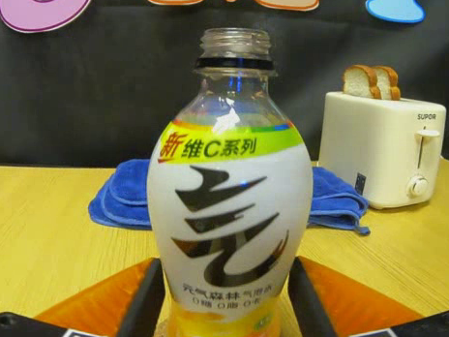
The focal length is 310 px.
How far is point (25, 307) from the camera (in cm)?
17.0
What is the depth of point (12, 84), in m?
0.50
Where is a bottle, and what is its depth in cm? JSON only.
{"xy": [230, 174], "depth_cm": 9.4}
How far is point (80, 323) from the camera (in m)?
0.08
